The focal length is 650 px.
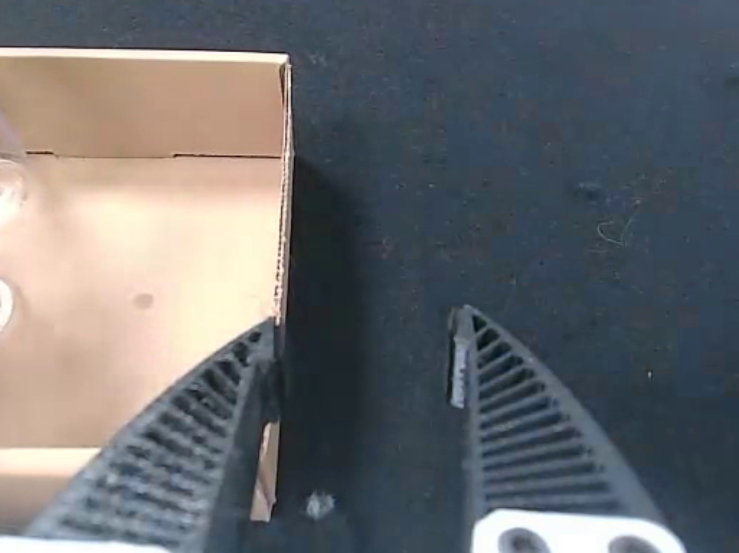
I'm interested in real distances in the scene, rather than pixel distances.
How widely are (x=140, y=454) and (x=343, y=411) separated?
0.370ft

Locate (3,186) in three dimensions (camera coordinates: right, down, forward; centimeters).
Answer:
(-13.0, -3.2, 22.8)

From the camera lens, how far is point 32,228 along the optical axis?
9.33 inches

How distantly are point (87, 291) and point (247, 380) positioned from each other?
0.135m

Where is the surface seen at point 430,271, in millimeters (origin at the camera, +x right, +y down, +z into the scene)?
(22, -2, 234)

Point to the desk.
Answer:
(585, 131)

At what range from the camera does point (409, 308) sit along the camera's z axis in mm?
225

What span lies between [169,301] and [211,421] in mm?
128

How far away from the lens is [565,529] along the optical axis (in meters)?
0.083

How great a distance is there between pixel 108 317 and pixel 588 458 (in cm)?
17.2

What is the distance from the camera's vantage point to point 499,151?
10.48 inches

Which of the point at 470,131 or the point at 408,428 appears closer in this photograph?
the point at 408,428

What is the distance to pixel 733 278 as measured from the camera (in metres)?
0.236

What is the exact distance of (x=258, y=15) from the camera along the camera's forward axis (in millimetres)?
310

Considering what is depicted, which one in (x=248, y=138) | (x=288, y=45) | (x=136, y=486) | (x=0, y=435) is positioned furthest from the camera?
(x=288, y=45)

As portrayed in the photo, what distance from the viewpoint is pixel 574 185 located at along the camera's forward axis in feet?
0.846

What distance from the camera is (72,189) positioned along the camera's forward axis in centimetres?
24.7

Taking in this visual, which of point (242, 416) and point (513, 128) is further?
point (513, 128)
